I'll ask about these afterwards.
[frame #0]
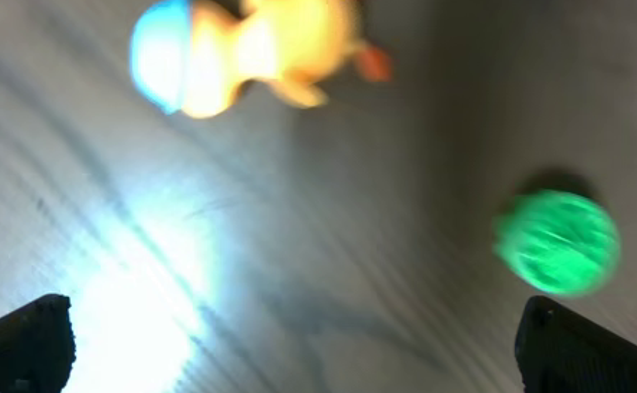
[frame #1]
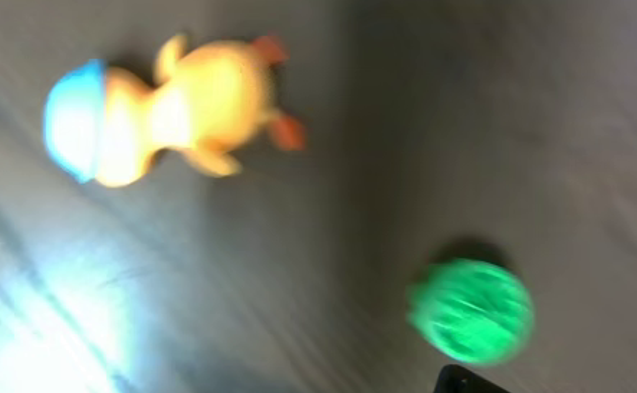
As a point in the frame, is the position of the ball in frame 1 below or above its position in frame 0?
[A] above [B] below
B
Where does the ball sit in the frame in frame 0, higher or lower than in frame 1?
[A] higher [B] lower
A
